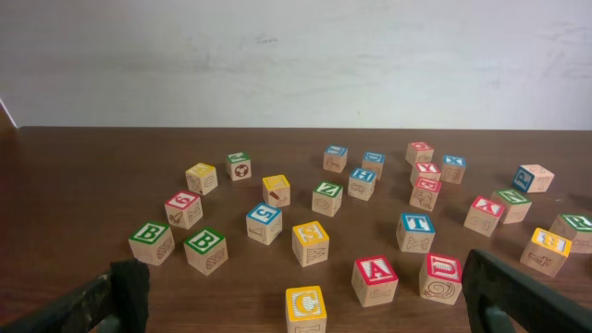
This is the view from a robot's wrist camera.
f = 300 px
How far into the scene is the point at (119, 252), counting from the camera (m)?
That's 0.324 m.
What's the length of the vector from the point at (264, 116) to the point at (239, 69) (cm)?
About 10.1 cm, straight-line.
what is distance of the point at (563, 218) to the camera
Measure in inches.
13.2 in.
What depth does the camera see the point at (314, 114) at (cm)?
About 60.8 cm.
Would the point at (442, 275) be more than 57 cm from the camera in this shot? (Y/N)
N
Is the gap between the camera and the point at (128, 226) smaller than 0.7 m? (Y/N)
Y
